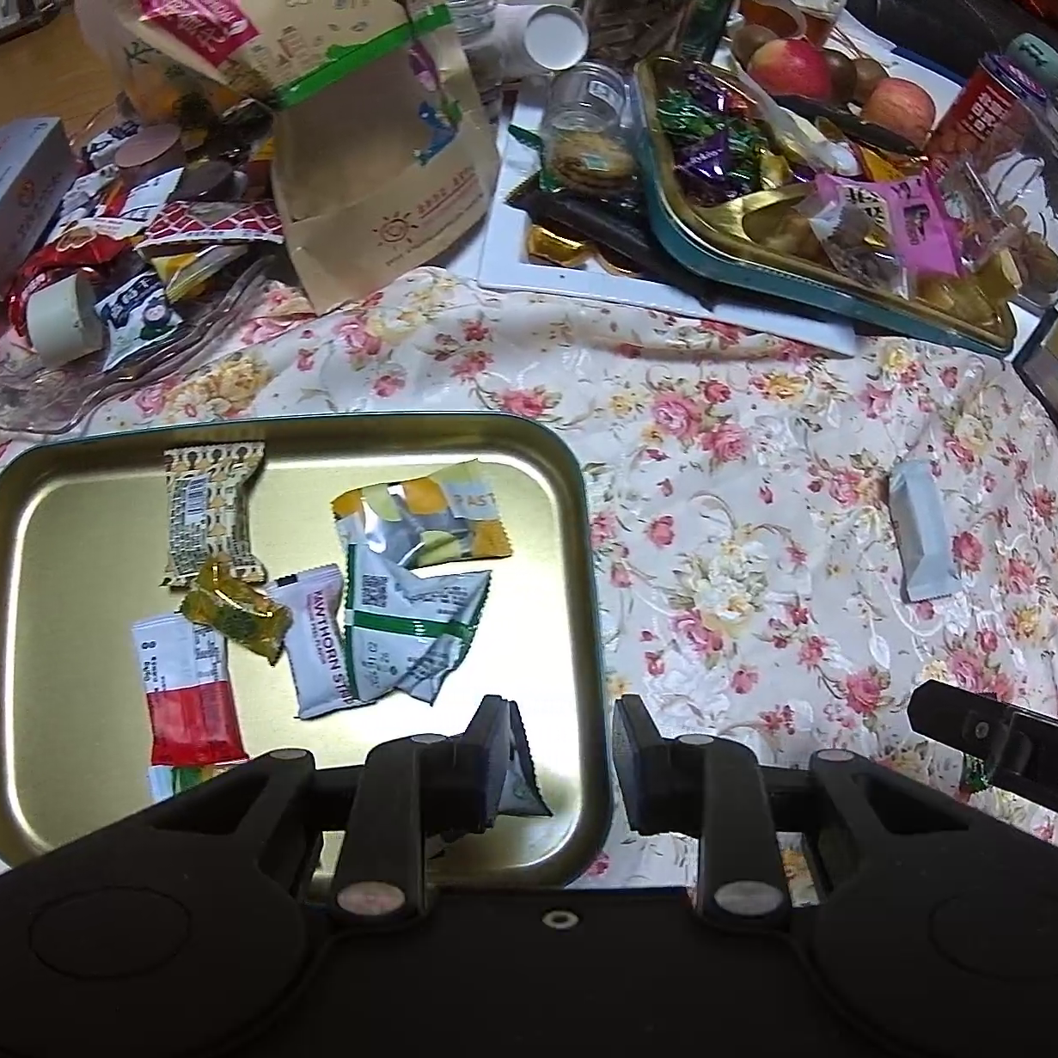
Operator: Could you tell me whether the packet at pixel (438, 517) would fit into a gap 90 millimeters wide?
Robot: Yes.
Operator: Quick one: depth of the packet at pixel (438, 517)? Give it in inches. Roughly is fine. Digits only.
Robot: 11
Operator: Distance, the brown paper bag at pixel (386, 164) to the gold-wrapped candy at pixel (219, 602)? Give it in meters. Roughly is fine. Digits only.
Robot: 0.23
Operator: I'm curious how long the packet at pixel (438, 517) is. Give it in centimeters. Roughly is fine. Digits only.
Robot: 7
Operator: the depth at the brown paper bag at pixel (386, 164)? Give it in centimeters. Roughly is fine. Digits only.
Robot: 27
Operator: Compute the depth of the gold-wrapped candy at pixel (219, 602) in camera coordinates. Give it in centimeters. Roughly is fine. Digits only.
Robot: 24
